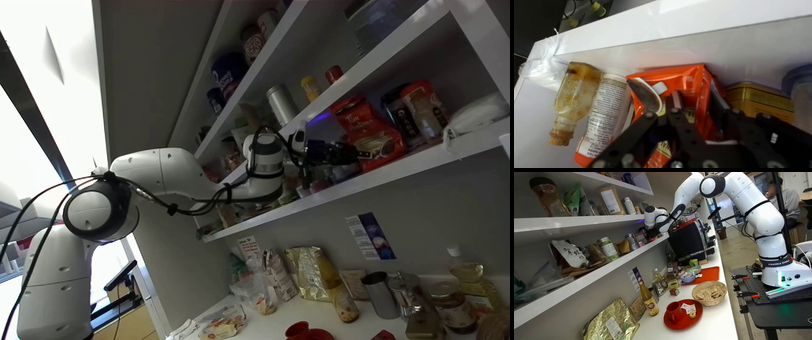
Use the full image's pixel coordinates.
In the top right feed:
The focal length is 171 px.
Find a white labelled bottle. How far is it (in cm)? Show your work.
Position in the image: (607, 107)
Endpoints: (592, 158), (622, 76)
Size in pixels = √((622 - 592)² + (158 - 76)²) = 87 px
True size ≈ 12.6 cm
Distance from the camera = focal length × true size / size in pixels = 171 × 12.6 / 87 = 24.8 cm
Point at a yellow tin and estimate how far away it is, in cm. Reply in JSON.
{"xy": [760, 100], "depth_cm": 16.7}
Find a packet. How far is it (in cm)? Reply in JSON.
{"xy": [668, 75], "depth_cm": 16.9}
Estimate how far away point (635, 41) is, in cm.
14.4
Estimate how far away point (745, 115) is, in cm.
12.4
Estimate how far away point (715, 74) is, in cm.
17.1
